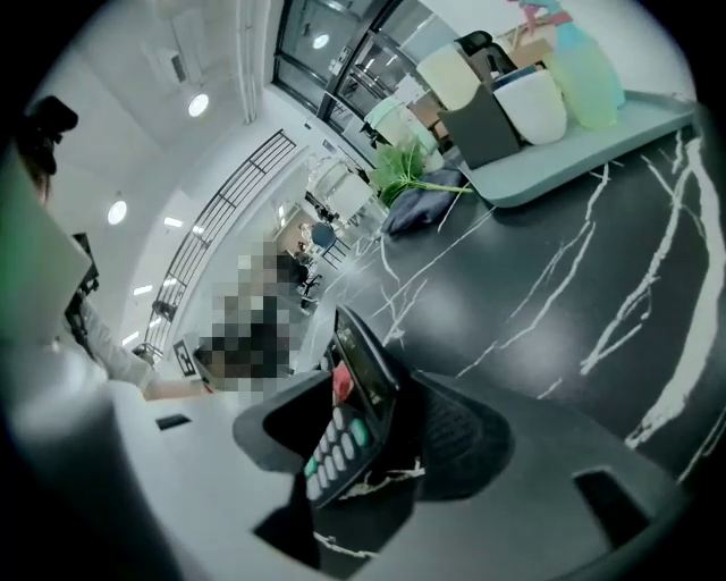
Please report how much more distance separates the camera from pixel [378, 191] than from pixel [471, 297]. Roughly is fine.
approx. 9 in

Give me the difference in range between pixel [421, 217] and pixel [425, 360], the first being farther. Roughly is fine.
approx. 4 in

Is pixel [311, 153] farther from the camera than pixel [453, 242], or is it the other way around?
pixel [311, 153]

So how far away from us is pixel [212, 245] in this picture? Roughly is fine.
approx. 140 in

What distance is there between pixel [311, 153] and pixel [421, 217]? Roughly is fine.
approx. 218 in

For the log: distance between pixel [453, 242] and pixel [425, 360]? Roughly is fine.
approx. 5 in

